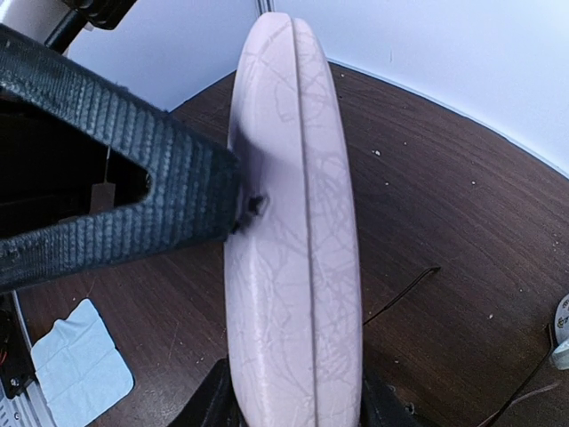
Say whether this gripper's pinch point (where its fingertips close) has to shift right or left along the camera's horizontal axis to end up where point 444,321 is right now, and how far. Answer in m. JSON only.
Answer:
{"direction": "right", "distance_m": 0.153}

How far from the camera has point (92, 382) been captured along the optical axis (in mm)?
250

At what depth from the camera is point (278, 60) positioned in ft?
0.226

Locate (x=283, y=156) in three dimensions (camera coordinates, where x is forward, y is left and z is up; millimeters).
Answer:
(64, 1, 12)

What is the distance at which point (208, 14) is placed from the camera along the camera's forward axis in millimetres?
514

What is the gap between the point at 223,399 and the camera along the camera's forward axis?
0.218 feet

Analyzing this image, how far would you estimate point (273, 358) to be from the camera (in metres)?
0.055

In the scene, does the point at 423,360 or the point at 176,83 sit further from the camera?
the point at 176,83

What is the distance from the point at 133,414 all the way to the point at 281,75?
0.331 m

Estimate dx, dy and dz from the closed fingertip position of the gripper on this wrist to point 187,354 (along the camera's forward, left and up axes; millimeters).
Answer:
(177, 104, -89)

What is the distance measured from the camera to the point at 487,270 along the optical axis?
27.9cm

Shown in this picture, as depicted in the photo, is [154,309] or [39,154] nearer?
[39,154]

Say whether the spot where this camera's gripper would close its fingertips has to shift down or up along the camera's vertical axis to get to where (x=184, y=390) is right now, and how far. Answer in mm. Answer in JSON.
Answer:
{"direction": "down", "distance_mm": 120}

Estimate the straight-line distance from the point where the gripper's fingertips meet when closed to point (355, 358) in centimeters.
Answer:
4.1

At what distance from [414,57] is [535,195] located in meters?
0.304

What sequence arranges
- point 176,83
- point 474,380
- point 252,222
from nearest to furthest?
point 252,222
point 474,380
point 176,83

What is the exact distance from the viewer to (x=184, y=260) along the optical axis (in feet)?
1.093

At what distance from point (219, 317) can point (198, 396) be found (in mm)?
235

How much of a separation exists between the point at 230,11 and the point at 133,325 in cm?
61.6

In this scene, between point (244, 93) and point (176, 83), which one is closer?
point (244, 93)

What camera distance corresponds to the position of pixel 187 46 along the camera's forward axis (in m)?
0.523

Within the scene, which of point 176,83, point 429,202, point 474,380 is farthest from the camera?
point 176,83

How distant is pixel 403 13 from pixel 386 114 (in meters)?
0.185

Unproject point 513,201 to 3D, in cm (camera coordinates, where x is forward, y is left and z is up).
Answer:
(32.4, -29.8, 1.3)

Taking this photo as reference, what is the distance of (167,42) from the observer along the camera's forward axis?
0.487 metres

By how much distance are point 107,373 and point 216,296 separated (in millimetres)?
159

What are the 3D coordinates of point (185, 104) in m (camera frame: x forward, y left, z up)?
(0.522, 0.195, 0.201)
